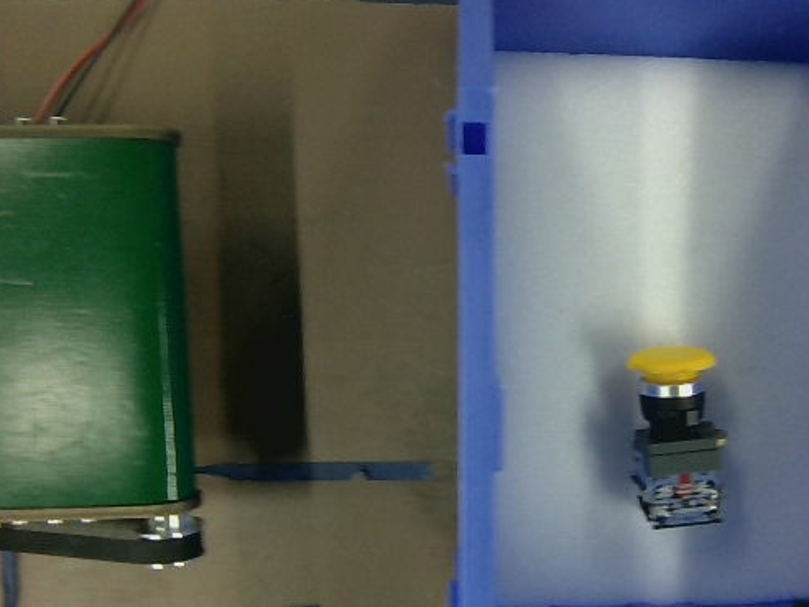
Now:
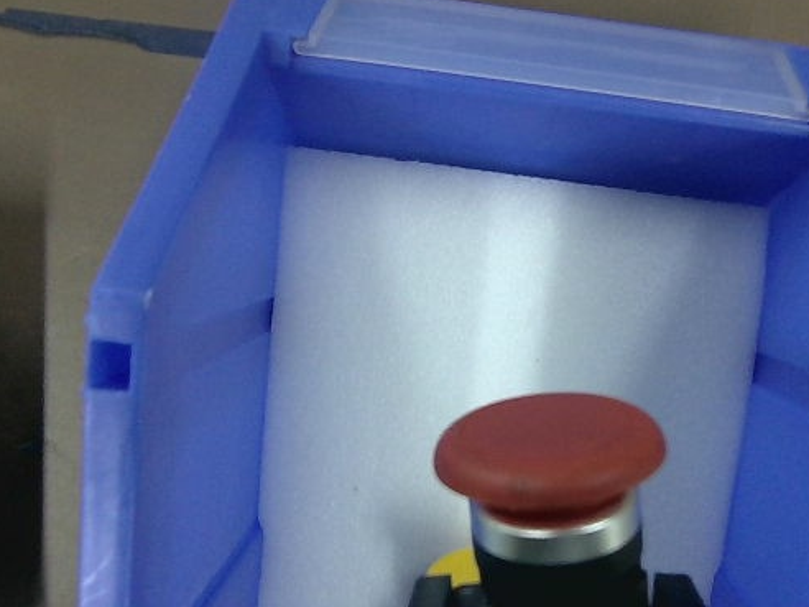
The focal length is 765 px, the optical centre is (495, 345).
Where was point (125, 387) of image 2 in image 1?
[485, 153]
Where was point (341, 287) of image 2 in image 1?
[535, 156]
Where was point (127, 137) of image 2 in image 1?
[354, 66]
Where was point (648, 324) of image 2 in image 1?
[770, 163]
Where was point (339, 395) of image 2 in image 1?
[540, 241]
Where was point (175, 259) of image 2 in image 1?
[495, 81]
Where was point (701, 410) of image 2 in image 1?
out of view
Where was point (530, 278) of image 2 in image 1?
[676, 136]
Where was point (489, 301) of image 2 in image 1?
[647, 156]
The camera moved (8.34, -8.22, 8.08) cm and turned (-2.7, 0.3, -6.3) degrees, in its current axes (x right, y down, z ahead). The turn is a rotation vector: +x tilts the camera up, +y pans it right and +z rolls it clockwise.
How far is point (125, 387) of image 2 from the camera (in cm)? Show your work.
Match in image 1: (485, 153)
Lens distortion: small
Without the rotation = (485, 153) rotated by (2.7, -0.3, 6.3) degrees = (504, 114)
Parallax in x = 504 - 125 = 379 px
Pixels from centre = 504 - 495 = 9 px
Depth = (focal length * move right - pixels from centre * move ahead) / parallax = (765 * 8.34 - 9 * 8.08) / 379 = (6380.1 - 72.72) / 379 = 6307.38 / 379 = 16.6 cm
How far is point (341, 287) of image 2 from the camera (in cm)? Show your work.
Match in image 1: (535, 156)
Lens distortion: small
Without the rotation = (535, 156) rotated by (2.7, -0.3, 6.3) degrees = (554, 123)
Parallax in x = 554 - 341 = 213 px
Pixels from centre = 554 - 495 = 59 px
Depth = (focal length * move right - pixels from centre * move ahead) / parallax = (765 * 8.34 - 59 * 8.08) / 213 = (6380.1 - 476.72) / 213 = 5903.38 / 213 = 27.7 cm
